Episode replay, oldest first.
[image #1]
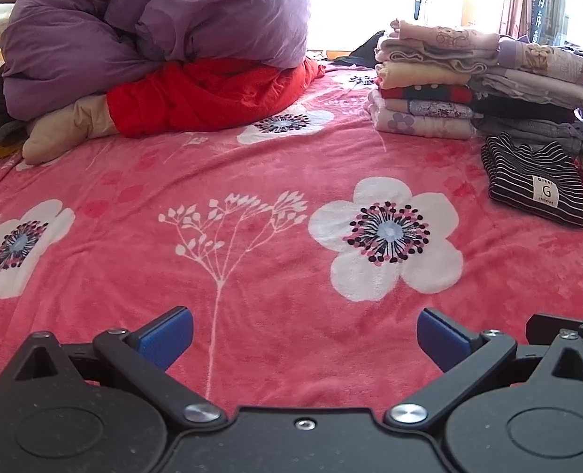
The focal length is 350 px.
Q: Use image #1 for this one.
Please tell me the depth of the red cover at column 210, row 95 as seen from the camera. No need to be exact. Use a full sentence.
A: The photo places the red cover at column 210, row 95 at a depth of 656 mm.
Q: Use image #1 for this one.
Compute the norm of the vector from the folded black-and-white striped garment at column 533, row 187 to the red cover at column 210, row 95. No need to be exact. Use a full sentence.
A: The distance separating the folded black-and-white striped garment at column 533, row 187 and the red cover at column 210, row 95 is roughly 612 mm.
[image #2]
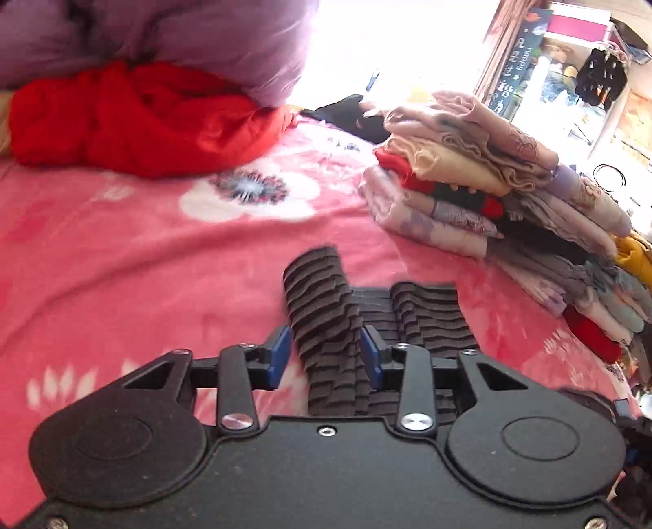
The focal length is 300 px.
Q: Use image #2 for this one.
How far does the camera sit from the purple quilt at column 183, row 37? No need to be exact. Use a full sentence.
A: The distance between the lens and the purple quilt at column 183, row 37 is 278 mm.
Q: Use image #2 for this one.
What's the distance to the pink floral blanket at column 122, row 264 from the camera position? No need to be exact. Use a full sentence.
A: The pink floral blanket at column 122, row 264 lies at roughly 209 mm from the camera.
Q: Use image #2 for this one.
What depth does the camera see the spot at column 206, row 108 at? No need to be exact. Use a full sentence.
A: The estimated depth of the spot at column 206, row 108 from the camera is 358 mm.
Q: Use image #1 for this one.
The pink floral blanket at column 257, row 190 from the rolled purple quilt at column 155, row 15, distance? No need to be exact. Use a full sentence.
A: Taking depth into account, the pink floral blanket at column 257, row 190 and the rolled purple quilt at column 155, row 15 are 479 mm apart.
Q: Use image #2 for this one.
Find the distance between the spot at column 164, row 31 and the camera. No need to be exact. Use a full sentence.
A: The z-distance from the camera to the spot at column 164, row 31 is 266 mm.
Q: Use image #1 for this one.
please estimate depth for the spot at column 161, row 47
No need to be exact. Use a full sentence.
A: From where the picture was taken, the spot at column 161, row 47 is about 668 mm away.
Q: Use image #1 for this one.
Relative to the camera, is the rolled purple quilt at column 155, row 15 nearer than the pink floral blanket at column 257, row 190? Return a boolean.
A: false
